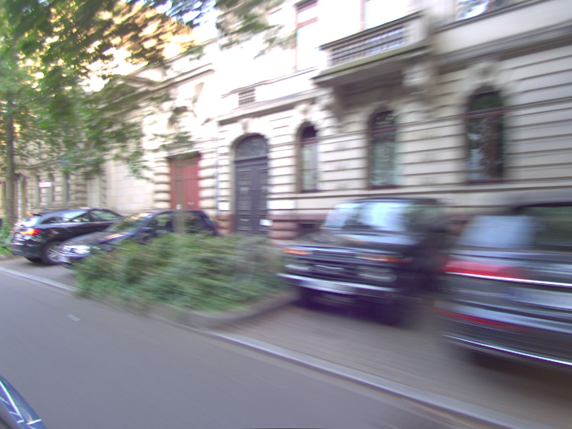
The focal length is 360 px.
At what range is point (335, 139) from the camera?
35.3ft

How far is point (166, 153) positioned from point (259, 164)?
17.8 ft

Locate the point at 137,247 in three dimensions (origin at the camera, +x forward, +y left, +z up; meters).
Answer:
(7.17, 2.97, -0.65)

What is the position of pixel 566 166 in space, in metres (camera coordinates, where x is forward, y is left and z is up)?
(7.39, -5.84, 0.98)

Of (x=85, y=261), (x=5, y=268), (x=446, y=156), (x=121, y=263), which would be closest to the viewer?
(x=85, y=261)

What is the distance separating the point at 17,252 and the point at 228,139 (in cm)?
753

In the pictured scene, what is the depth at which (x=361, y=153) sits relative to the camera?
1024 cm

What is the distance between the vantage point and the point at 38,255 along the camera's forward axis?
9971 millimetres

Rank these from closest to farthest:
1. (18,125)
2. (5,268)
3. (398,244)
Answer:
1. (398,244)
2. (5,268)
3. (18,125)

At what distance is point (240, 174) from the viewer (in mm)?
13739

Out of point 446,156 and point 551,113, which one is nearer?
point 551,113

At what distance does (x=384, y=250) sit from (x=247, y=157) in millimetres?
11274

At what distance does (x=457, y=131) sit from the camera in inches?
342

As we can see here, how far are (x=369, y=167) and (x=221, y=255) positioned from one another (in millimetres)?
6032

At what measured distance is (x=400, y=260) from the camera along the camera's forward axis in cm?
416

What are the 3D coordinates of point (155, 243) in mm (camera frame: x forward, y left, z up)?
(7647, 2793, -600)

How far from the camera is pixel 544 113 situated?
7.63 meters

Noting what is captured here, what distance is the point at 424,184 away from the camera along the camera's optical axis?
29.9 ft

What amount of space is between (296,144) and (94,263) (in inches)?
286

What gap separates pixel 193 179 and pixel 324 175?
22.6ft

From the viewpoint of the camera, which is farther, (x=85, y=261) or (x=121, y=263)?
(x=121, y=263)

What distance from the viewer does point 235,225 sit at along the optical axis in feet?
45.7

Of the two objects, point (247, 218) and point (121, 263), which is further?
point (247, 218)
